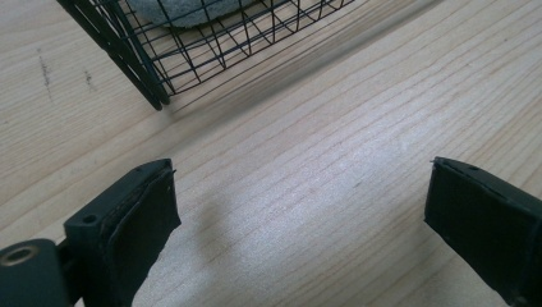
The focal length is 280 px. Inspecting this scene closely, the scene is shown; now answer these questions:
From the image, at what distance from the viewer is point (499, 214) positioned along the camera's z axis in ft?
0.213

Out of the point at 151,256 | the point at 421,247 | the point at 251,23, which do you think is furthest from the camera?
the point at 251,23

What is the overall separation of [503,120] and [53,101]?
218 mm

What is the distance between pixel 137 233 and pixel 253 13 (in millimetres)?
132

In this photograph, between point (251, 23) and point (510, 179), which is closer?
point (510, 179)

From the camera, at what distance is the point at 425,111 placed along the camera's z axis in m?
0.124

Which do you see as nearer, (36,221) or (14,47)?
(36,221)

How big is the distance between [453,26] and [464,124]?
5.7 centimetres

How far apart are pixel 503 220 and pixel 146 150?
0.430 feet

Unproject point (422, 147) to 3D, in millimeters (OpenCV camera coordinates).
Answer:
(65, -3, 118)

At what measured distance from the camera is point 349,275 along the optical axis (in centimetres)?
10.2

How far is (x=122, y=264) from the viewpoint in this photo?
2.41 inches

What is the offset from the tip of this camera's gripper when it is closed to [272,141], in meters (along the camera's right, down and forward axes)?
(-0.009, -0.013, 0.012)

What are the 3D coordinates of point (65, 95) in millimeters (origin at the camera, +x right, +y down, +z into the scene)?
(-109, -31, 146)

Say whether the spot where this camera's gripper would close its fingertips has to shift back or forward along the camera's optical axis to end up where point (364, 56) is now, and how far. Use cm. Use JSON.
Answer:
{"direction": "forward", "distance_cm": 2.4}

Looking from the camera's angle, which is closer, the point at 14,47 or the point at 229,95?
the point at 229,95

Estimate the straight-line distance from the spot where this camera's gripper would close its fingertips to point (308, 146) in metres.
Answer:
0.016

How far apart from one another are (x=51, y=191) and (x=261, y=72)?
0.113 m

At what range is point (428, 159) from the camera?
11.6cm

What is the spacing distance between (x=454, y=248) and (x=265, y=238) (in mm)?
64

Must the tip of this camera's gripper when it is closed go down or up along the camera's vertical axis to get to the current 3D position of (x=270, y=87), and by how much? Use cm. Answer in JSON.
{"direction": "up", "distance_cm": 4.0}

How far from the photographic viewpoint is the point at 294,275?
0.104 m

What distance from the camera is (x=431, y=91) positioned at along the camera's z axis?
0.420 ft

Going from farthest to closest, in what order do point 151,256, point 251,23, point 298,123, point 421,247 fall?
point 251,23
point 298,123
point 421,247
point 151,256

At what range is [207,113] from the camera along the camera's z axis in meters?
0.134

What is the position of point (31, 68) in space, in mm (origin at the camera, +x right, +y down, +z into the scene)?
(-135, -48, 154)

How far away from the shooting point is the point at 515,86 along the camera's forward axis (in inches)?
4.94
